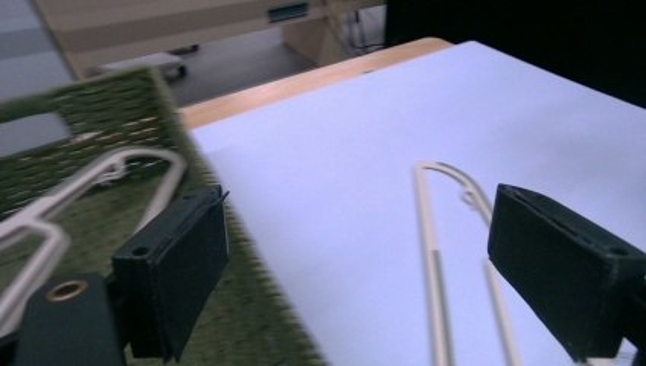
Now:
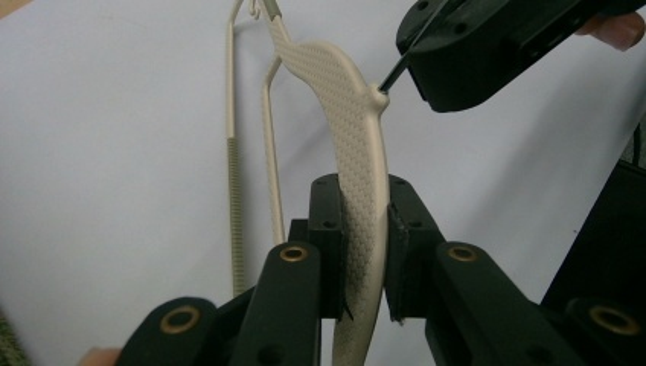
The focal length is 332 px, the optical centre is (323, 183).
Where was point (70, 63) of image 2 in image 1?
[295, 153]
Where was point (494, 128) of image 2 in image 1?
hidden
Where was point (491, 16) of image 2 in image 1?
moved
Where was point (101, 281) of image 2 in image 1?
[329, 310]
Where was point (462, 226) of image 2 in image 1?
hidden
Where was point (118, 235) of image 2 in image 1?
[338, 281]
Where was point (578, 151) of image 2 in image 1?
out of view
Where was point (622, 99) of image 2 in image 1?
out of view
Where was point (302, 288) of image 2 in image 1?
on the gripper
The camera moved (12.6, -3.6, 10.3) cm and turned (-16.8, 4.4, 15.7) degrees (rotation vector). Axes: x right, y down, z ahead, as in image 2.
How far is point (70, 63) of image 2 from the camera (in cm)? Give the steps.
Match in image 1: (295, 153)
Lens distortion: small
With the camera's turn undone = (295, 153) rotated by (16.8, -4.4, -15.7) degrees = (245, 63)
Disparity in x = 245 - 70 = 175 px
Pixels from centre = 245 - 323 = -78 px
Depth = (focal length · move right - pixels from centre · move ahead) / disparity = (332 · 12.6 - (-78) · 10.3) / 175 = (4183.2 - (-803.4)) / 175 = 4986.6 / 175 = 28.5 cm
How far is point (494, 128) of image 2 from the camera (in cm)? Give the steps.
Match in image 1: hidden, so can't triangulate
Estimated depth ≈ 21.0 cm
